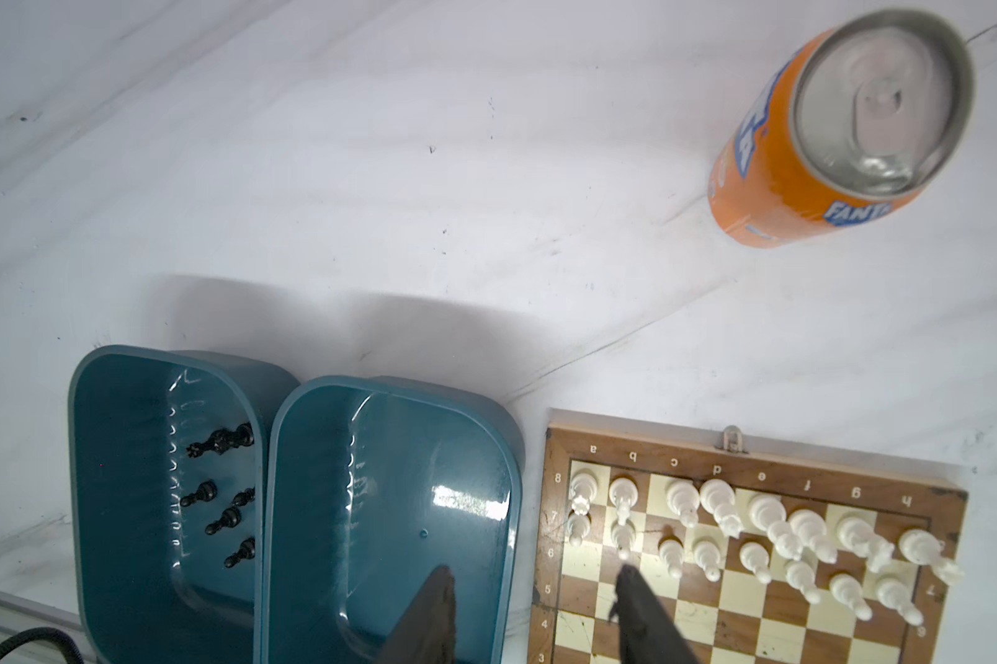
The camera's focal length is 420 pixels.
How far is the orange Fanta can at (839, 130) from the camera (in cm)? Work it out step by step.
Real size: about 6.1 cm
Endpoints: (779, 70), (909, 200)
Size in pixels = sqrt((909 - 779)^2 + (200 - 70)^2) = 184 px
Distance from the camera = focal length * real size / size in pixels = 420 * 6.1 / 184 = 13.9 cm
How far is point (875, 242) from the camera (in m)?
0.239
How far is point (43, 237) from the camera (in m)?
0.371
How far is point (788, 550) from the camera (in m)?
0.216
